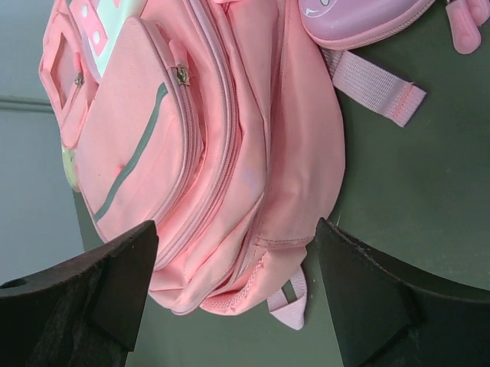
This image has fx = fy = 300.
In the real world, the longest dimension of the strap at (375, 88) is about 8 cm.
The strap at (375, 88) is approximately 3 cm in width.
The straight-line distance between the strap at (375, 88) and the bag at (197, 111) is 13 cm.
